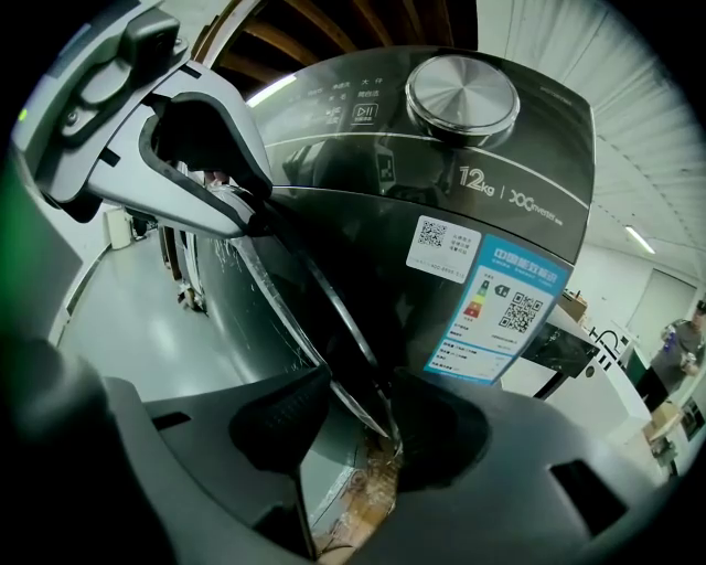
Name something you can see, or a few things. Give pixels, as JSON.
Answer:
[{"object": "control knob", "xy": [463, 96]}]

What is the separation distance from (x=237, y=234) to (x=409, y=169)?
12.0cm

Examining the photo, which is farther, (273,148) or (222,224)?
(273,148)

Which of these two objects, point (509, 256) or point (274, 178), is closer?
point (509, 256)

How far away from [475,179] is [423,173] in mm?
32

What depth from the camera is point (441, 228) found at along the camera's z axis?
94 mm

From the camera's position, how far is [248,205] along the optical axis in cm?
10.2

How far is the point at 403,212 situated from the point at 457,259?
0.150ft

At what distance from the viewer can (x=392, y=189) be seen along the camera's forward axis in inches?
3.90

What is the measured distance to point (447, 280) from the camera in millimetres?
101

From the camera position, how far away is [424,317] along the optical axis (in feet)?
0.38

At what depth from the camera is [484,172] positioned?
2.88 inches

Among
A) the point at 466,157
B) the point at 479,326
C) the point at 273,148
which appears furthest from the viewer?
the point at 273,148

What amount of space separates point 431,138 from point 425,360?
0.16 meters

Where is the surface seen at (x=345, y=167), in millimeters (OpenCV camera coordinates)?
(-9, -87, 107)

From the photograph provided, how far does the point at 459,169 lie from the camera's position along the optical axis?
0.08 m

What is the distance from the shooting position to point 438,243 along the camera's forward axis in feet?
0.32

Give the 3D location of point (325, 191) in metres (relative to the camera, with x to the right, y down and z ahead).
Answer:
(-0.025, -0.074, 0.120)
